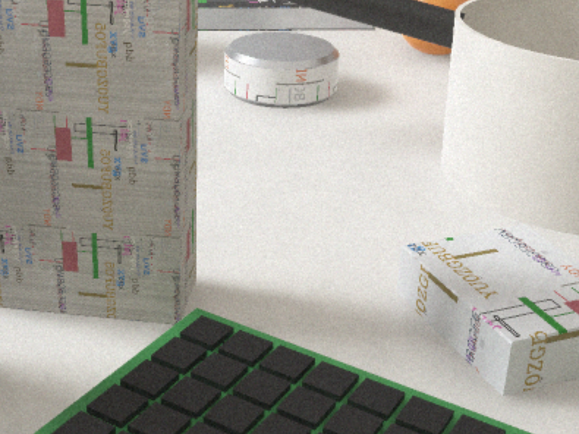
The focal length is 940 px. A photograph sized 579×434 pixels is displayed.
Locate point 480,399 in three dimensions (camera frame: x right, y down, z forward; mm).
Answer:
(75, 72, 381)

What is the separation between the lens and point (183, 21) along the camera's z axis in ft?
1.196

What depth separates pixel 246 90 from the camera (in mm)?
672

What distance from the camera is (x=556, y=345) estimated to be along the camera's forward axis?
382 mm

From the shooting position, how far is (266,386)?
0.353m

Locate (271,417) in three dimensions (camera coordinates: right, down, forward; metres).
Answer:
(-0.006, 0.071, 0.337)

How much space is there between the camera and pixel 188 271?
0.427 metres

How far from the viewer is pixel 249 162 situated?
1.916 feet

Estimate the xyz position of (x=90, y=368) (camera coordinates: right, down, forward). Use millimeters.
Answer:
(-82, 62, 384)

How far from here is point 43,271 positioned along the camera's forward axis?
0.410 meters

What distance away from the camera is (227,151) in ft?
1.959

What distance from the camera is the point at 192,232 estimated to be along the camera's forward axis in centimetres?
43.0
